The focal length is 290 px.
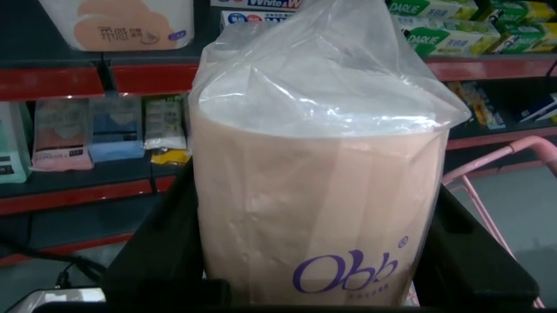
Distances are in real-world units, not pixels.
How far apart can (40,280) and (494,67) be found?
1.444 metres

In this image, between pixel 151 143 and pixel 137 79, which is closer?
pixel 137 79

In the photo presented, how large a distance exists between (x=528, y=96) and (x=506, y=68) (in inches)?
28.95

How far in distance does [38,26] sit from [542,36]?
83.3 centimetres

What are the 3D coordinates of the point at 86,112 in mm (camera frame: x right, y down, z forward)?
(-466, -112, 705)

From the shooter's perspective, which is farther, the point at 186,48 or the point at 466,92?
the point at 466,92

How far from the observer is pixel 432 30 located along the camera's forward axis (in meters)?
0.455

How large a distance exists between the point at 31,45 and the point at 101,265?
905 mm

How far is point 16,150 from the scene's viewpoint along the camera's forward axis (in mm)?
624

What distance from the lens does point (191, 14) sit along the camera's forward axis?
362mm

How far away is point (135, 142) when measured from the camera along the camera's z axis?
70.9cm

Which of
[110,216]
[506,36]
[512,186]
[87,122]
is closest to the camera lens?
[506,36]

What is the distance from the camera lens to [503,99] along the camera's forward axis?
3.643 feet

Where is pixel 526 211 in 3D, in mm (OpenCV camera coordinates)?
(1395, 299, 1572)

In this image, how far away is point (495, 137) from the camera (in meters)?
1.057

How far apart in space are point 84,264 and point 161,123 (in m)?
0.646

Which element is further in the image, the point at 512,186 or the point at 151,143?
the point at 512,186

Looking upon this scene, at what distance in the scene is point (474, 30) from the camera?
49.4 cm

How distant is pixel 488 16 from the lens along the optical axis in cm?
58.5

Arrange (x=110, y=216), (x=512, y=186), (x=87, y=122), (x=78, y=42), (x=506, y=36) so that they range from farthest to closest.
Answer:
(x=512, y=186) > (x=110, y=216) > (x=87, y=122) > (x=506, y=36) > (x=78, y=42)

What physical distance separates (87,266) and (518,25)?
1.384 m

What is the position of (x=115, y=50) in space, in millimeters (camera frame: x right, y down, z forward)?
(-201, -135, 359)

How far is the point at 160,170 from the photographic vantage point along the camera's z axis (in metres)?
0.740
